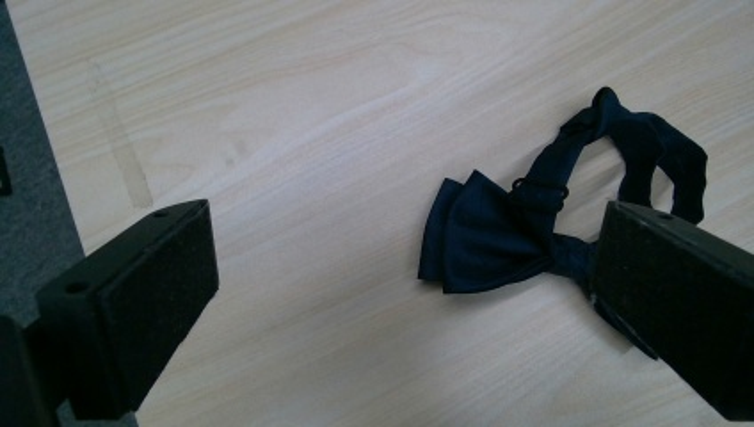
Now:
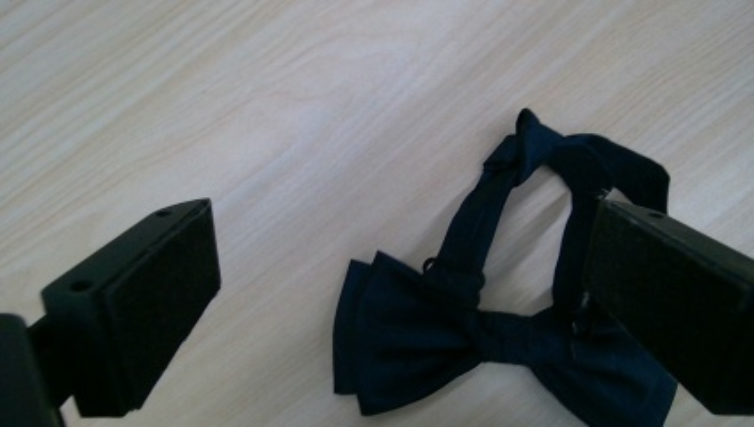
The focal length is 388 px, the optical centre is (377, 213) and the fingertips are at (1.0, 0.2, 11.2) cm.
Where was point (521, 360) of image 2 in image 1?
[582, 270]
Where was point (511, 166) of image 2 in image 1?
[587, 127]
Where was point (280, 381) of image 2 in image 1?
[368, 266]
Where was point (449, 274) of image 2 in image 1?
[537, 189]
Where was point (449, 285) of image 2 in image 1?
[536, 197]
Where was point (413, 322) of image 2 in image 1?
[496, 228]
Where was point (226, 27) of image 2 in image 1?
out of view
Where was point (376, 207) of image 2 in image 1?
[470, 143]
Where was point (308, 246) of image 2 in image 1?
[409, 163]
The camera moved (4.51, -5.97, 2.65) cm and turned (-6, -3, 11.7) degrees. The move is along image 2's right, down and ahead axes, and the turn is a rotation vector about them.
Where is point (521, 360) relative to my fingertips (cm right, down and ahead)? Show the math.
In image 1: (582, 270)
Lens distortion: small
Without the rotation = (582, 270) rotated by (6, 3, -11.7) degrees = (611, 185)
Disparity in y = 185 − 360 = -175 px
Pixels from centre = 185 − 213 = -28 px
Depth = (focal length × move down − pixels from centre × move ahead) / disparity = (388 × (-5.97) − (-28) × 2.65) / (-175) = (-2316.36 − (-74.2)) / (-175) = -2242.16 / (-175) = 12.8 cm
Right of the camera = (x − centre x) × depth / focal length = (521 − 377) × 12.8 / 388 = 4.8 cm
Down from the camera = (y − centre y) × depth / focal length = (360 − 213) × 12.8 / 388 = 4.8 cm
From the fingertips = (right, down, depth) − fingertips = (4.8, 4.8, 12.8) − (1.0, 0.2, 11.2) = (3.8, 4.6, 1.6) cm
If I closed now, would that point be between the fingertips? no
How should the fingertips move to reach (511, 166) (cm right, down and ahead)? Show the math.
In image 1: (587, 127)
Lens distortion: small
Without the rotation = (587, 127) rotated by (6, 3, -11.7) degrees = (594, 34)
Disparity in y = 34 − 166 = -132 px
Pixels from centre = 34 − 213 = -179 px
Depth = (focal length × move down − pixels from centre × move ahead) / disparity = (388 × (-5.97) − (-179) × 2.65) / (-132) = (-2316.36 − (-474.35)) / (-132) = -1842.01 / (-132) = 14.0 cm
Right of the camera = (x − centre x) × depth / focal length = (511 − 377) × 14.0 / 388 = 4.8 cm
Down from the camera = (y − centre y) × depth / focal length = (166 − 213) × 14.0 / 388 = -1.7 cm
From the fingertips = (right, down, depth) − fingertips = (4.8, -1.7, 14.0) − (1.0, 0.2, 11.2) = (3.8, -1.9, 2.8) cm
If I closed now, would that point be between the fingertips? no
